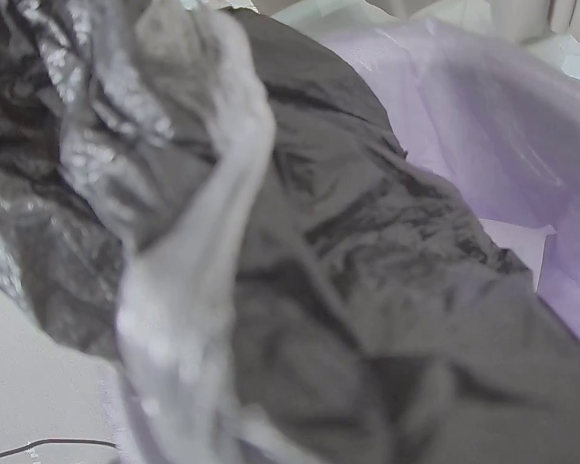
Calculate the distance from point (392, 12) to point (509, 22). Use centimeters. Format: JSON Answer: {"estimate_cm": 15.3}
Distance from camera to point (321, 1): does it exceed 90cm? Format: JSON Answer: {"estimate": false}
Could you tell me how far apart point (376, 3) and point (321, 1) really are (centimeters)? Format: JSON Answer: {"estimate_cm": 13.2}
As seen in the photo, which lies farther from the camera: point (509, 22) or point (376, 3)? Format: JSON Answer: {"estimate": "point (376, 3)"}
